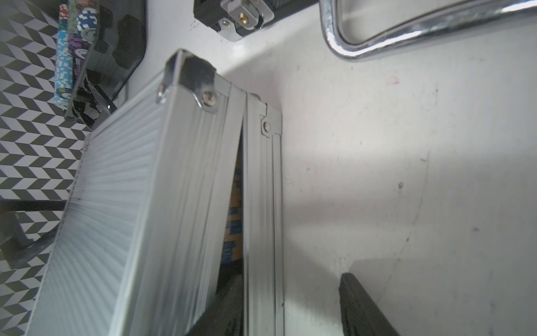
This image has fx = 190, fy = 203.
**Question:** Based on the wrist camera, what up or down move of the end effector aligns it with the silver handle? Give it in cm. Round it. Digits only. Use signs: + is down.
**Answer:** -10

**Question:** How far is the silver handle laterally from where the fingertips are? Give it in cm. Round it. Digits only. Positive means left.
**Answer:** -6

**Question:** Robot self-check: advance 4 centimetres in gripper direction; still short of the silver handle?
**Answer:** No.

